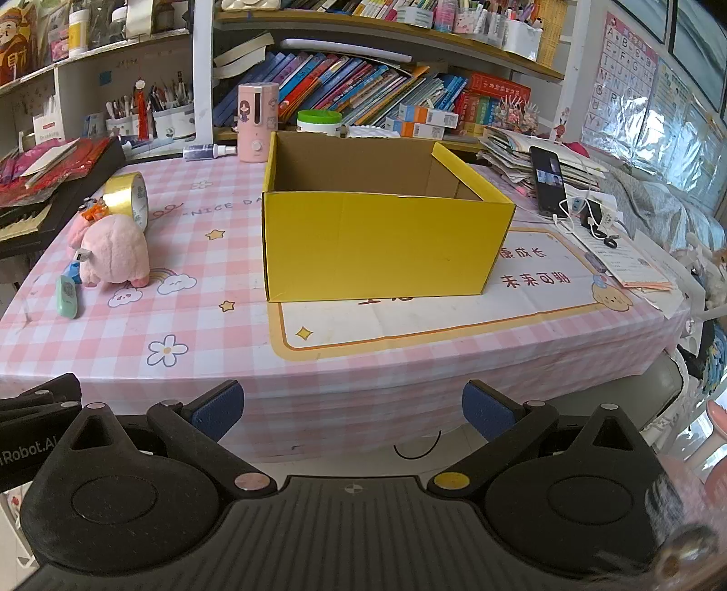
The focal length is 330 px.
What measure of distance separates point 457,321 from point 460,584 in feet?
1.066

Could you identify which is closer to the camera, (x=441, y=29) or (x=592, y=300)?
(x=592, y=300)

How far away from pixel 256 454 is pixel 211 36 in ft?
2.423

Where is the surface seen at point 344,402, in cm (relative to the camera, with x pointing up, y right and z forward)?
(-9.2, -0.6, 30.5)

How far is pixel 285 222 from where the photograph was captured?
0.905 feet

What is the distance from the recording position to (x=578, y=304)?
394mm

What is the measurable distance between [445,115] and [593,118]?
0.933m

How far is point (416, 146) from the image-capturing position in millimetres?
461

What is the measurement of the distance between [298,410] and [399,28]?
77.5cm

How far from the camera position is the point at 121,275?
0.293 m

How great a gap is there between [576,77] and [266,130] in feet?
2.847

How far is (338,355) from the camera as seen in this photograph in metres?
0.294

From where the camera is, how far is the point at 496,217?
31.1 cm

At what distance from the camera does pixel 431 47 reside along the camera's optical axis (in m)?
0.728

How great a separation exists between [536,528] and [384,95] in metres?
0.887

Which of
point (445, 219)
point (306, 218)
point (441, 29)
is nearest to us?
point (306, 218)

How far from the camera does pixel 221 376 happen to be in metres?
0.261

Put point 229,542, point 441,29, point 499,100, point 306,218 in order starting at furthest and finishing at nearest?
point 499,100
point 441,29
point 306,218
point 229,542

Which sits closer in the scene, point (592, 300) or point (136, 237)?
point (136, 237)

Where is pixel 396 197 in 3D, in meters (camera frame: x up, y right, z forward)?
(0.089, 0.038, 0.276)

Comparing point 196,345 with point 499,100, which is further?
point 499,100

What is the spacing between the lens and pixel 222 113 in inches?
26.63

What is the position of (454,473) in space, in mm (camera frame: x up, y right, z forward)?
(-34, 21, 59)
